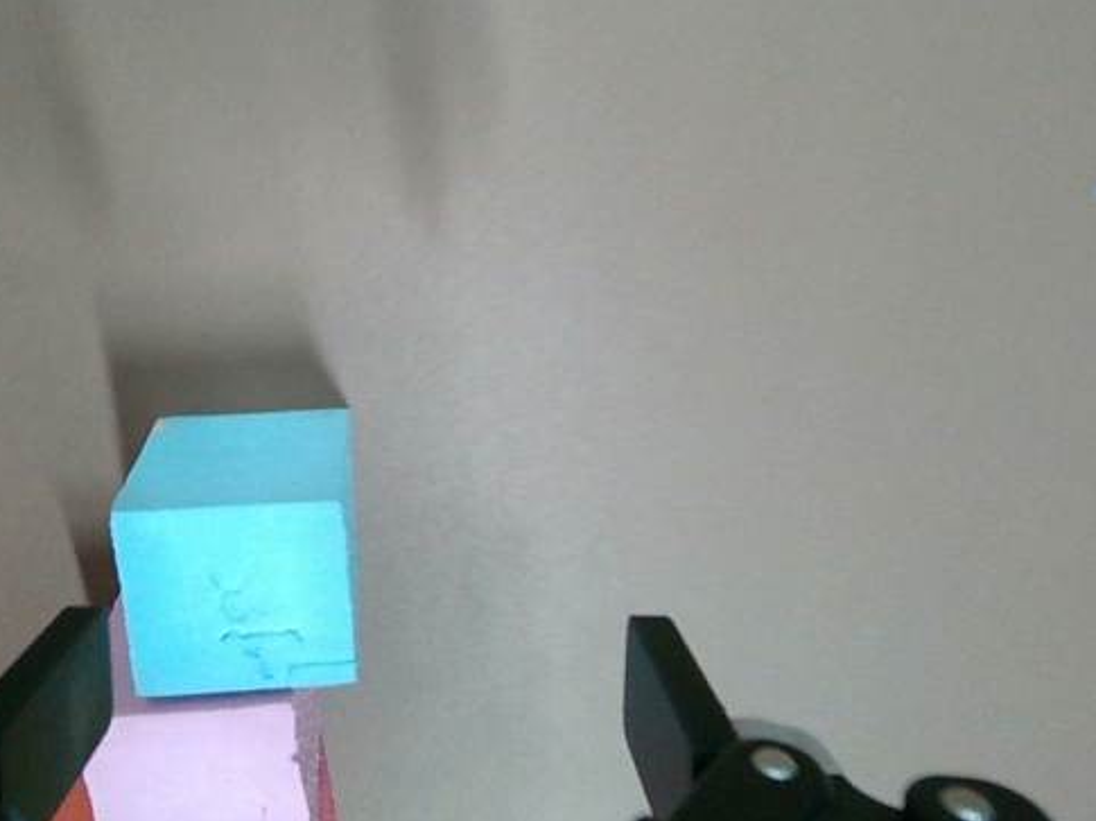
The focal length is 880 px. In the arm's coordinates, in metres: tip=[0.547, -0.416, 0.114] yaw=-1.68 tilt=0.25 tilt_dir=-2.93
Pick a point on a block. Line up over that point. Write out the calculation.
Block: at (242, 550)
Where the gripper would land: (362, 449)
Error right in the image ≈ -0.029 m
Error up in the image ≈ -0.003 m
Image right, in the arm's axes = (cos(yaw), sin(yaw)) = (cos(-1.68), sin(-1.68)) = (-0.109, -0.994)
Image up, in the arm's axes = (-sin(yaw), cos(yaw)) = (0.994, -0.109)
Move = error right · image right + error up · image up = -0.029 · (-0.109, -0.994) + (-0.003) · (0.994, -0.109) = (0.000, 0.029) m
Goal = tip + move = (0.547, -0.416) + (0.000, 0.029) = (0.547, -0.387) m
Length of the move = √(0.000² + 0.029²) = 0.029 m
Lined up already (within 0.02 m)? 0.029 ≥ 0.02, so no
